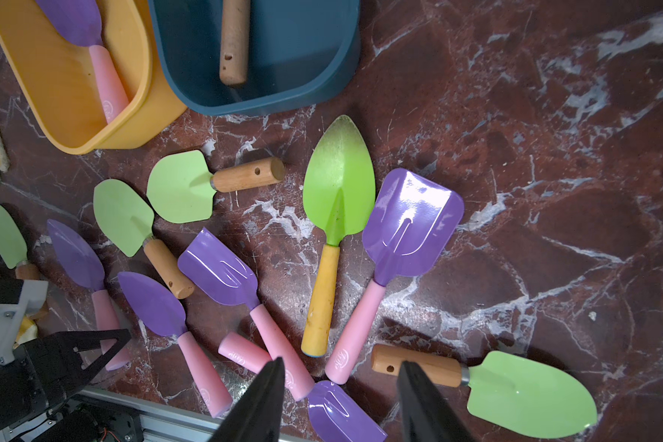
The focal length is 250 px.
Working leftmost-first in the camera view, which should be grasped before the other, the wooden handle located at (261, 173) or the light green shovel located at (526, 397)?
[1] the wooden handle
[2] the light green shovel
[1] the wooden handle
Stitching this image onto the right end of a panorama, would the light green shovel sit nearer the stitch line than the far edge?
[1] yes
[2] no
[2] no
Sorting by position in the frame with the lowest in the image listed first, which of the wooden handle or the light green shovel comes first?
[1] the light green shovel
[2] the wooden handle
[1] the light green shovel
